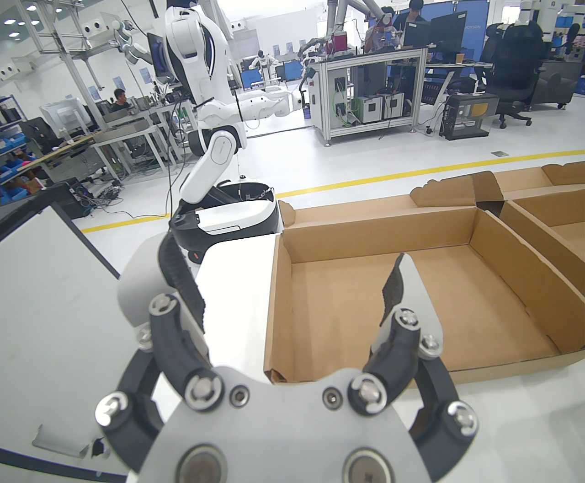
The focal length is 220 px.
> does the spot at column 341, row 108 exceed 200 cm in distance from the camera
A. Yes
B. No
A. Yes
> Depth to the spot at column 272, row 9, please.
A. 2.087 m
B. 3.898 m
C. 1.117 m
B. 3.898 m
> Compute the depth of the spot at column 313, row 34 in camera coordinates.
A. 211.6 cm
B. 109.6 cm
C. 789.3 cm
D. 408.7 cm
D. 408.7 cm
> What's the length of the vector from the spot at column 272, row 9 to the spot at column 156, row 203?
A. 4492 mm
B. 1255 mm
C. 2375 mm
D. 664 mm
A. 4492 mm
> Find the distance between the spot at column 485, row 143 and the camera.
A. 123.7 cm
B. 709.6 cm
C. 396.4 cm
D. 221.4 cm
D. 221.4 cm
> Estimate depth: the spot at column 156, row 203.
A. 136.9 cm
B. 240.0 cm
B. 240.0 cm
